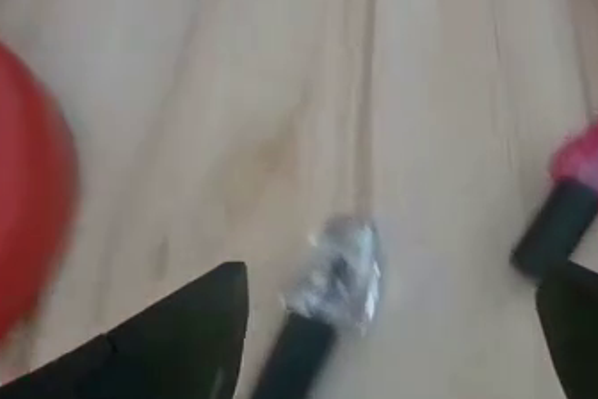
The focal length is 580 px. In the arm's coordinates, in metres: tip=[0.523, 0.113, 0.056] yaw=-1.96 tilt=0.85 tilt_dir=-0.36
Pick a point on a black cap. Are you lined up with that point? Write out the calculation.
Black cap: at (314, 328)
Spot straight below the gripper: (392, 357)
Offset right in the image ≈ -0.022 m
Offset up in the image ≈ 0.005 m
Image right, in the arm's axes = (cos(yaw), sin(yaw)) = (cos(-1.96), sin(-1.96)) = (-0.379, -0.925)
Image up, in the arm's axes = (-sin(yaw), cos(yaw)) = (0.925, -0.379)
Move = offset right × image right + offset up × image up = -0.022 × (-0.379, -0.925) + 0.005 × (0.925, -0.379) = (0.013, 0.018) m
Goal = tip + move = (0.523, 0.113) + (0.013, 0.018) = (0.536, 0.131) m
Distance to move = √(0.013² + 0.018²) = 0.022 m
Lined up (within 0.02 m)? 0.022 ≥ 0.02, so no
